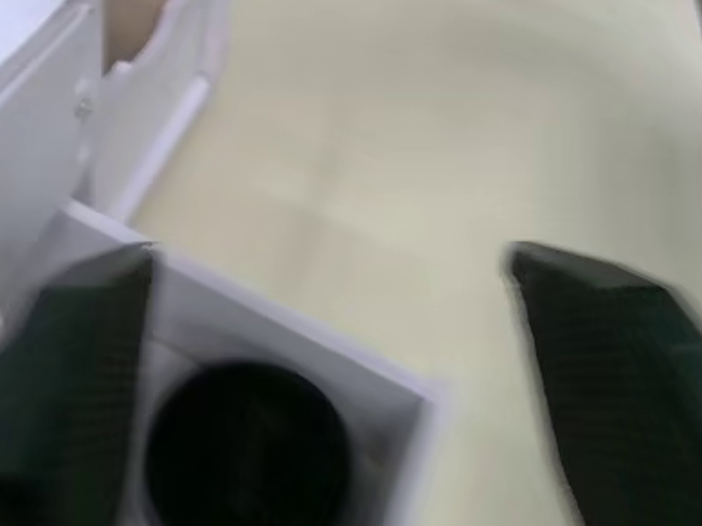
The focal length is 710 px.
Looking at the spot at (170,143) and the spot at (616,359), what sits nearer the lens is the spot at (616,359).
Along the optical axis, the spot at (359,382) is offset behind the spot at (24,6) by 1.7 in.
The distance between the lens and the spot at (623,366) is 2.9 in.
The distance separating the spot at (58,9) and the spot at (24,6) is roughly 0.3 in.
